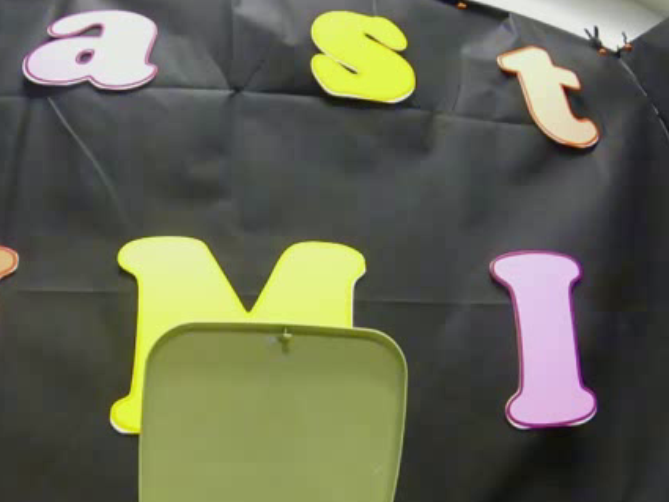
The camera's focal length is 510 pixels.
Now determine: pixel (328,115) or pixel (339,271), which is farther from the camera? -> pixel (328,115)
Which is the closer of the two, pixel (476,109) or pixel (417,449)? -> pixel (417,449)
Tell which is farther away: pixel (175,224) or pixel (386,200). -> pixel (386,200)
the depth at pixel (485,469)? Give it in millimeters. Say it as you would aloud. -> six hundred forty-four millimetres
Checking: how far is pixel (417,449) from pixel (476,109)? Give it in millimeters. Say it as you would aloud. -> six hundred seventy-six millimetres
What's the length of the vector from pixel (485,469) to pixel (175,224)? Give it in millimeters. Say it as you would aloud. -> five hundred eighty-nine millimetres
